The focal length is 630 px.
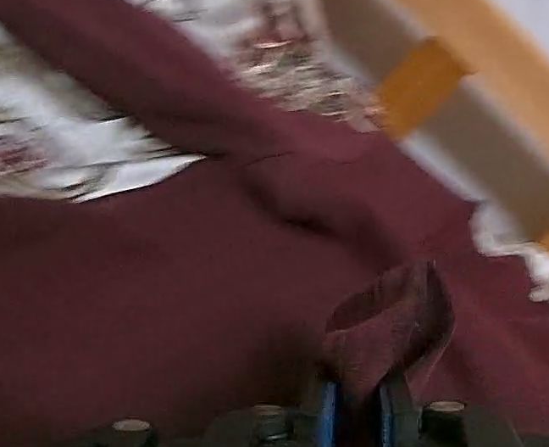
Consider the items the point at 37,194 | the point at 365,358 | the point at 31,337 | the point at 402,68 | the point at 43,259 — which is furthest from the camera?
the point at 402,68

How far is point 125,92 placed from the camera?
0.979 feet

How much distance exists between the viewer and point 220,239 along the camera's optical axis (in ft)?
0.894

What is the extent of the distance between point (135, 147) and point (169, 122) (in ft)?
0.067

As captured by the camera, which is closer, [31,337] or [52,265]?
[31,337]

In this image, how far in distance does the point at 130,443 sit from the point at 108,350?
126 mm

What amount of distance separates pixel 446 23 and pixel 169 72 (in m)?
0.250

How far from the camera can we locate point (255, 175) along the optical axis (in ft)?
0.981

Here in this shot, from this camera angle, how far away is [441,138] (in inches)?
19.74

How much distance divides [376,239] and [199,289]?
9.3 cm

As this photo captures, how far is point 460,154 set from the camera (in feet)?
1.640

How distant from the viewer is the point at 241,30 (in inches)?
17.35

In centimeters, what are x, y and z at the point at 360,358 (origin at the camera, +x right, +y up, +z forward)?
(1.7, -2.6, 12.0)

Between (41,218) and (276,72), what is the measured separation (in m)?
0.258

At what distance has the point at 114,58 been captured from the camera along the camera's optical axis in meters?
0.299

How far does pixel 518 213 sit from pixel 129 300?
1.211 ft

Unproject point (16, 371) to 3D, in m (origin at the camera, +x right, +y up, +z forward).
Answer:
(-0.080, -0.044, 0.177)

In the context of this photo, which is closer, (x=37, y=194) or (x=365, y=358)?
(x=365, y=358)

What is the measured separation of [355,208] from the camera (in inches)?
11.92

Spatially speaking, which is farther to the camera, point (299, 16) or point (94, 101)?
point (299, 16)

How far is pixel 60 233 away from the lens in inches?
8.97

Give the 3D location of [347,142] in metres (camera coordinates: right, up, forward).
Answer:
(0.047, 0.052, 0.404)

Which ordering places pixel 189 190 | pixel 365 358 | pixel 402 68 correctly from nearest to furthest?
pixel 365 358
pixel 189 190
pixel 402 68
